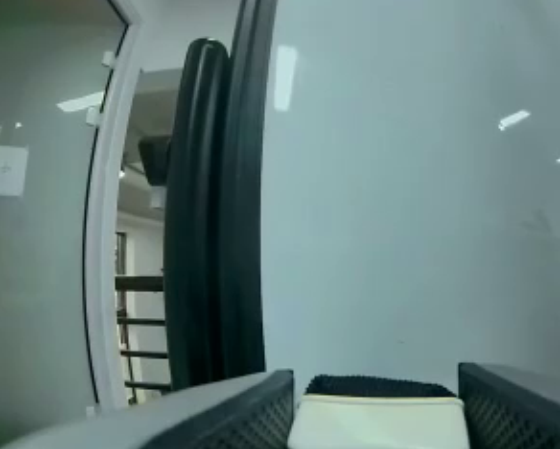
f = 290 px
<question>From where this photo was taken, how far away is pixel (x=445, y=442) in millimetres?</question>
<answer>roughly 53 mm</answer>
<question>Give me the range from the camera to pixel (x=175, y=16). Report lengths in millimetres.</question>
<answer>roughly 1637 mm</answer>
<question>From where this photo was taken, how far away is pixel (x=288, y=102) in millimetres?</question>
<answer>roughly 139 mm</answer>
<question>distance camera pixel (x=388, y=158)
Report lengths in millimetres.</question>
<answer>roughly 135 mm</answer>
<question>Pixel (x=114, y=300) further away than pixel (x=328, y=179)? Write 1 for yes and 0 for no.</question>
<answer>1</answer>
